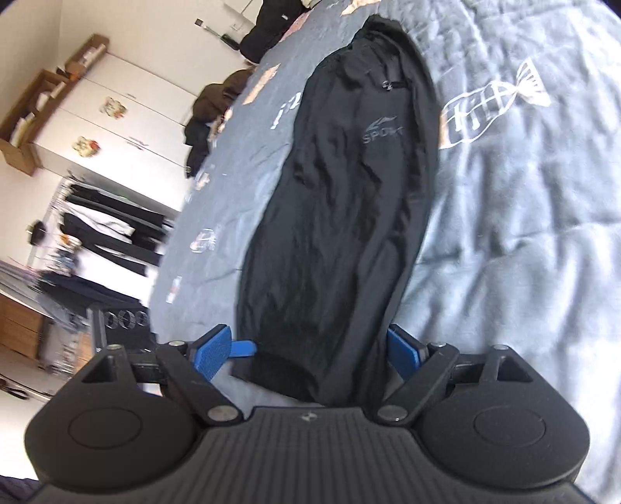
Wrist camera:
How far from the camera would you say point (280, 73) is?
Point (280, 73) sits about 75.6 centimeters away.
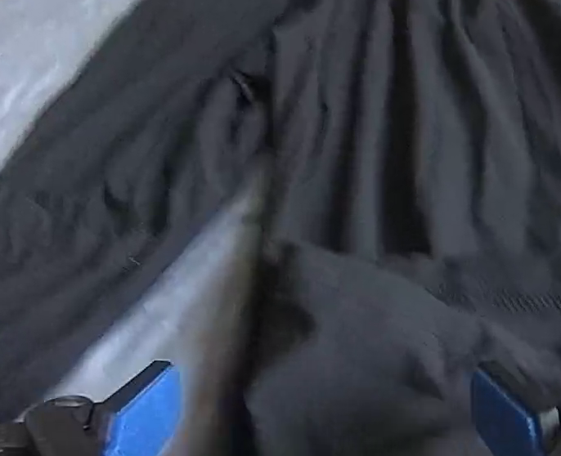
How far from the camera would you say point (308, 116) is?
Point (308, 116) sits about 29.1 centimeters away.
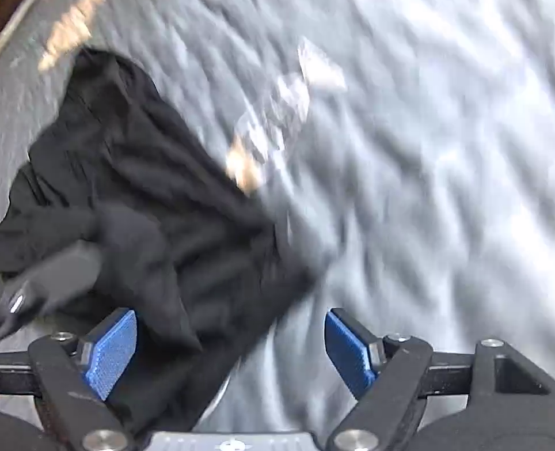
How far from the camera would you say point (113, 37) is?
Point (113, 37) sits about 55.3 centimeters away.
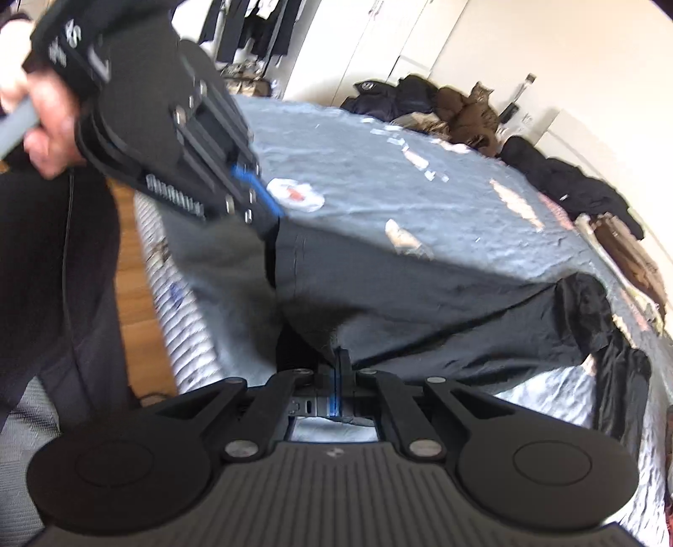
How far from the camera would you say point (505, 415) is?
Point (505, 415) sits about 6.8 centimeters away.
